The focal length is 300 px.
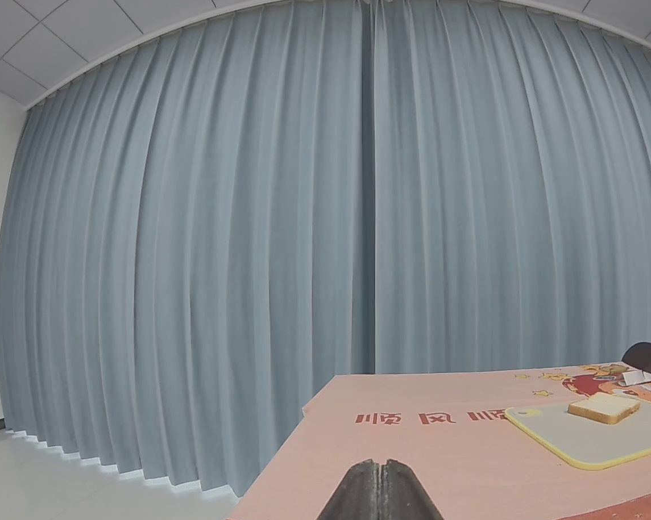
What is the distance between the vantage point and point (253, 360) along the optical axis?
1277 mm

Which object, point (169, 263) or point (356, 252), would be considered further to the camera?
point (169, 263)

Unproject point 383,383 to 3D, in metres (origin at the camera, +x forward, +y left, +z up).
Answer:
(0.598, -0.123, -0.268)

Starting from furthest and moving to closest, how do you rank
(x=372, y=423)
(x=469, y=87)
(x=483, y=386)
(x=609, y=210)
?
(x=469, y=87)
(x=609, y=210)
(x=483, y=386)
(x=372, y=423)

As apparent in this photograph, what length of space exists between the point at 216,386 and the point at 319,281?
0.697 metres

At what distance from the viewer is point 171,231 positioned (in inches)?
56.79

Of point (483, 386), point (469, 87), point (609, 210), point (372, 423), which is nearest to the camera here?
point (372, 423)

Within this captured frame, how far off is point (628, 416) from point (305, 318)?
1104 millimetres

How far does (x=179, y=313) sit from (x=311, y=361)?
0.701m

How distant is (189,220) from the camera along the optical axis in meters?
1.425

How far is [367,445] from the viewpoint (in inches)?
11.74

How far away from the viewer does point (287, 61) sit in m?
1.483

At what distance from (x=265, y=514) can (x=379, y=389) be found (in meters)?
0.412

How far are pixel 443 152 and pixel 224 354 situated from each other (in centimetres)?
136.3

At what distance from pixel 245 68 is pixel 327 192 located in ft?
3.049

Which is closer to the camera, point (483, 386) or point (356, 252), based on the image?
point (483, 386)

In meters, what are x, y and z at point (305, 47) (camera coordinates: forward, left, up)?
(1.510, 0.140, 1.182)

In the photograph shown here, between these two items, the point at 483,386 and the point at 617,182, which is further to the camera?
the point at 617,182

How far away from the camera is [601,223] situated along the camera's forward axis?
3.525 feet

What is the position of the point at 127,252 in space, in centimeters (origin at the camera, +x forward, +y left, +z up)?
(146.3, 105.3, 7.1)

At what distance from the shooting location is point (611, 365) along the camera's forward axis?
53.2 cm

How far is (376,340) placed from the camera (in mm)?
1121

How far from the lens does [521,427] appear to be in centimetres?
28.7
